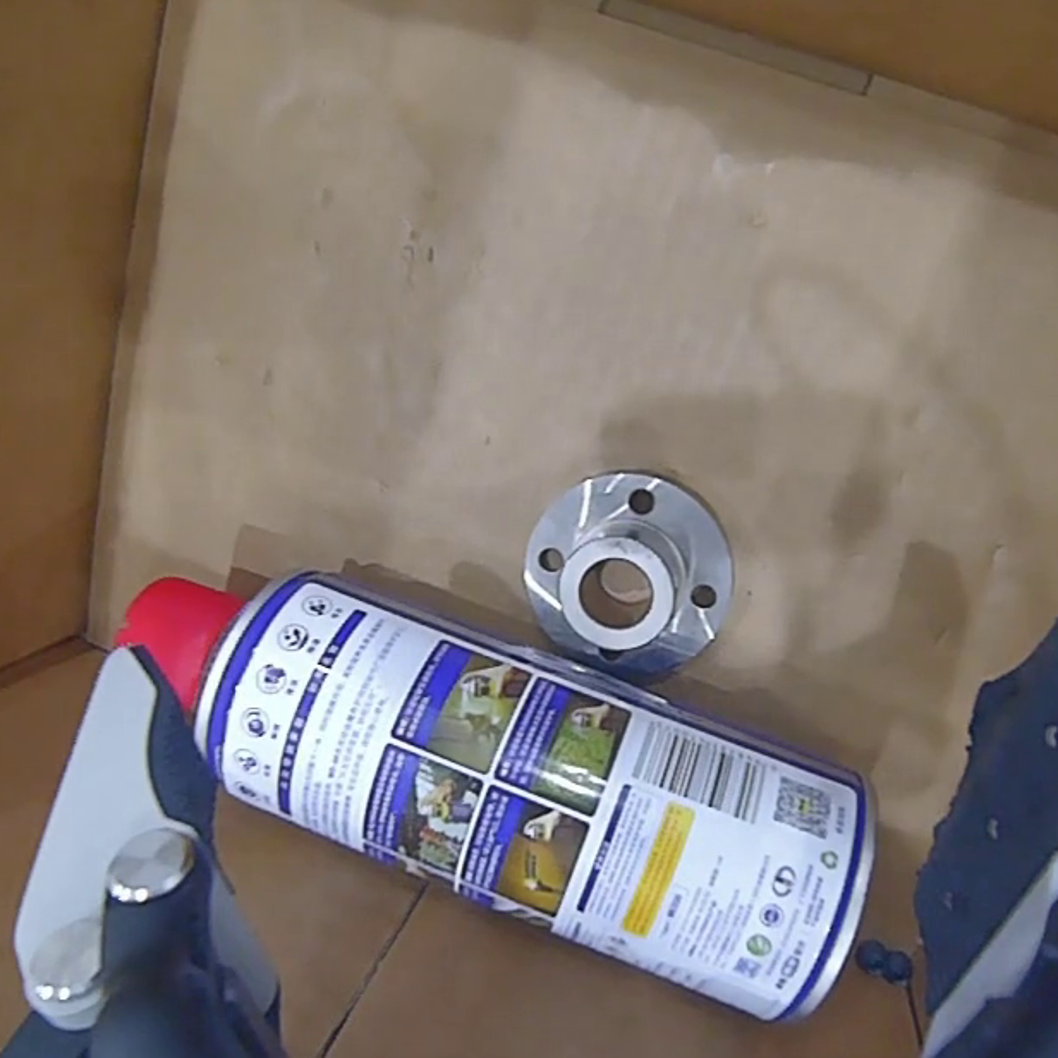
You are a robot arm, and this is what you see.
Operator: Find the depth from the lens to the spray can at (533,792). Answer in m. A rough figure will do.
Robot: about 0.18 meters
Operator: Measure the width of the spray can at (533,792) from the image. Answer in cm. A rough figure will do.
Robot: about 6 centimeters
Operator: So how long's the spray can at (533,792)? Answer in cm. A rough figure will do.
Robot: about 16 centimeters
